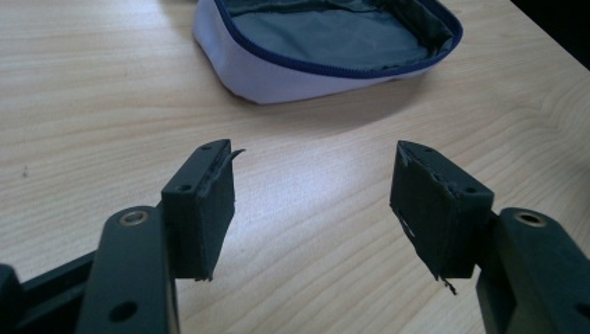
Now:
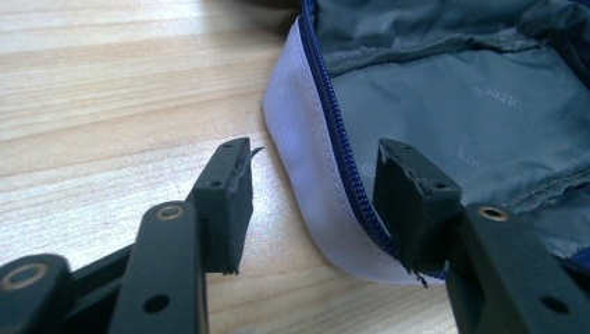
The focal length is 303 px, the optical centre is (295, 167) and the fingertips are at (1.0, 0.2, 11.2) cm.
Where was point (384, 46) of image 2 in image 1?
[269, 2]
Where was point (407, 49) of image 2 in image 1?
[284, 5]
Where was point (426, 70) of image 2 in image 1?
[299, 17]
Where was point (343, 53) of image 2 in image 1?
[239, 1]
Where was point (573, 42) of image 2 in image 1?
[398, 7]
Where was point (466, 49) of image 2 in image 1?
[327, 9]
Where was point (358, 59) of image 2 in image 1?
[250, 5]
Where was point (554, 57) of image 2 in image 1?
[389, 16]
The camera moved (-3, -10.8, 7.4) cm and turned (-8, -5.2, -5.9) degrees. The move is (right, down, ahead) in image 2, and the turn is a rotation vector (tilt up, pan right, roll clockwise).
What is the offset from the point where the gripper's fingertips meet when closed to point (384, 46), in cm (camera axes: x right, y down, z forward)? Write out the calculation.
Match in image 1: (269, 2)
Lens distortion: small
Corrected for the turn = (269, 2) rotated by (8, 5.2, 5.9) degrees = (316, -58)
Disparity in y = -58 − 46 = -104 px
Pixels from centre = -58 − 167 = -225 px
Depth = (focal length × move down − pixels from centre × move ahead) / disparity = (303 × (-10.8) − (-225) × 7.4) / (-104) = (-3272.4 − (-1665)) / (-104) = -1607.4 / (-104) = 15.5 cm
Right of the camera = (x − centre x) × depth / focal length = (384 − 295) × 15.5 / 303 = 4.6 cm
Down from the camera = (y − centre y) × depth / focal length = (46 − 167) × 15.5 / 303 = -6.2 cm
Offset = (right, down, depth) − fingertips = (4.6, -6.2, 15.5) − (1.0, 0.2, 11.2) = (3.6, -6.4, 4.3) cm
Would the fingertips close on that exact spot? no
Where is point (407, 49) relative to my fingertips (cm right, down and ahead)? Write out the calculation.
Match in image 1: (284, 5)
Lens distortion: small
Corrected for the turn = (284, 5) rotated by (8, 5.2, 5.9) degrees = (332, -54)
Disparity in y = -54 − 49 = -103 px
Pixels from centre = -54 − 167 = -221 px
Depth = (focal length × move down − pixels from centre × move ahead) / disparity = (303 × (-10.8) − (-221) × 7.4) / (-103) = (-3272.4 − (-1635.4)) / (-103) = -1637 / (-103) = 15.9 cm
Right of the camera = (x − centre x) × depth / focal length = (407 − 295) × 15.9 / 303 = 5.9 cm
Down from the camera = (y − centre y) × depth / focal length = (49 − 167) × 15.9 / 303 = -6.2 cm
Offset = (right, down, depth) − fingertips = (5.9, -6.2, 15.9) − (1.0, 0.2, 11.2) = (4.9, -6.4, 4.7) cm
Would the fingertips close on that exact spot? no
